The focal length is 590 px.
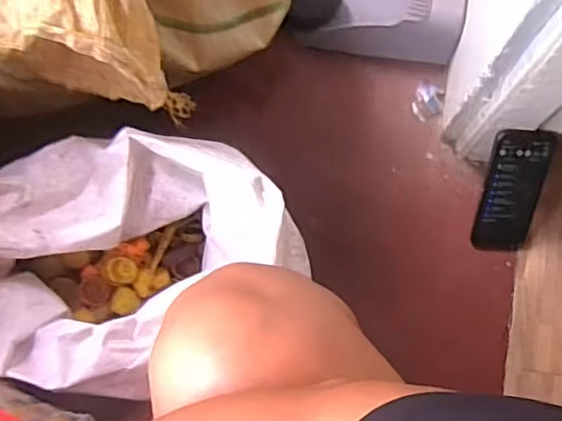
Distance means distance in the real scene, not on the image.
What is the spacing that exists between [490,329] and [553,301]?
0.348 feet

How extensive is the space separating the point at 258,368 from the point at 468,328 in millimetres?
548

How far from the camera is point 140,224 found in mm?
644

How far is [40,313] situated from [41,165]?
0.486ft

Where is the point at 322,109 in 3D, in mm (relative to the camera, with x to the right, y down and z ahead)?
(64, -133, 854)

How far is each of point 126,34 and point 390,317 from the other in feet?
1.497

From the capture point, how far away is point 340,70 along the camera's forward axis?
0.874 meters

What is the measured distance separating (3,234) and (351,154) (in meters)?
0.432

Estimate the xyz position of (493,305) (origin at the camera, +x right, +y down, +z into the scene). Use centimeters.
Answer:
(30.1, 13.3, 78.1)

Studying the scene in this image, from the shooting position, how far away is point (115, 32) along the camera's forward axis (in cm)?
53.6

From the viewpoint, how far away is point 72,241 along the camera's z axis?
0.608 meters

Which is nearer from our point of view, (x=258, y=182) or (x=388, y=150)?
(x=258, y=182)

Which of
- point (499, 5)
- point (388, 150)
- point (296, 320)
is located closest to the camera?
point (296, 320)

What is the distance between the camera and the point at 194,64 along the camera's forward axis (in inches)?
27.74

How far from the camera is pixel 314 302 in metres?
0.356

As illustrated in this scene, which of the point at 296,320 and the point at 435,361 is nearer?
the point at 296,320

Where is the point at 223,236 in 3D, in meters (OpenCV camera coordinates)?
(-0.055, 0.031, 0.626)

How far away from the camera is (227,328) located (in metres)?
0.320

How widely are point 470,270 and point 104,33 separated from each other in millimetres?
527

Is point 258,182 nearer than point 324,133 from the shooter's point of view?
Yes

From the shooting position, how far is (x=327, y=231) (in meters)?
0.792

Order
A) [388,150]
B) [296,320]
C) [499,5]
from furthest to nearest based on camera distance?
[388,150], [499,5], [296,320]

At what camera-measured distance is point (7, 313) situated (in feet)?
2.019
